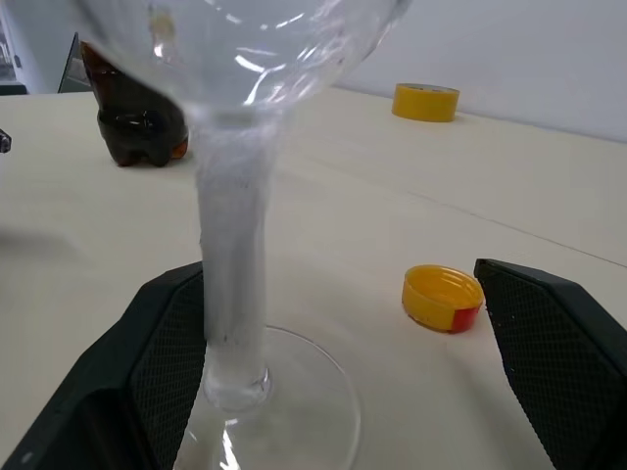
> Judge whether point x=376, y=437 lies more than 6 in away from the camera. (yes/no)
No
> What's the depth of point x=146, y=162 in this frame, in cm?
Depth: 30.4 cm.
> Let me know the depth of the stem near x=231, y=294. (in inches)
Close to 3.1 in.
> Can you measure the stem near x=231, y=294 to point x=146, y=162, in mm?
Roughly 260 mm.
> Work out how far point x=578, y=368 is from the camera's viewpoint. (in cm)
It's 6.4 cm away.
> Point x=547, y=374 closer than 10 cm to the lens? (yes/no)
Yes
